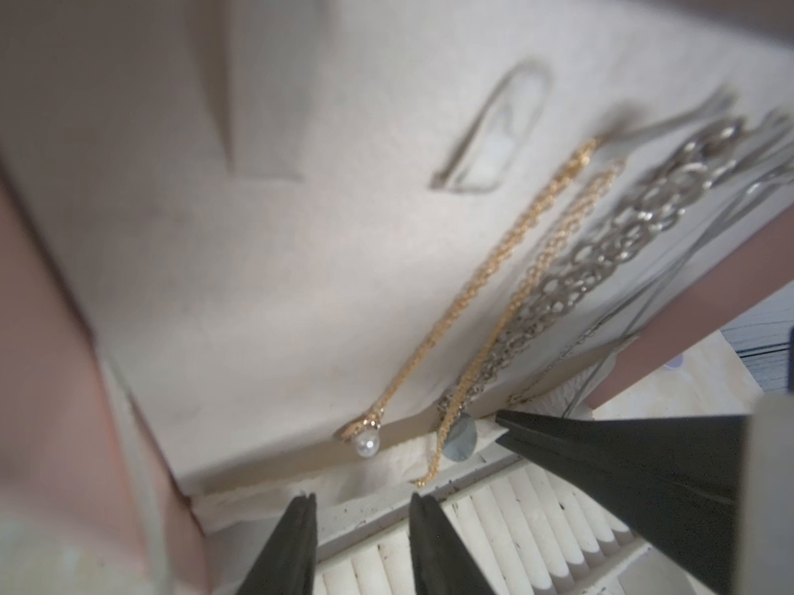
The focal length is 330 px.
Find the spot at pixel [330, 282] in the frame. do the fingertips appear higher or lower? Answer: Lower.
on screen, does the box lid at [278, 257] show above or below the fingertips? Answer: Above.
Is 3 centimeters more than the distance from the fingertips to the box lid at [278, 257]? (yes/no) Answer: No.
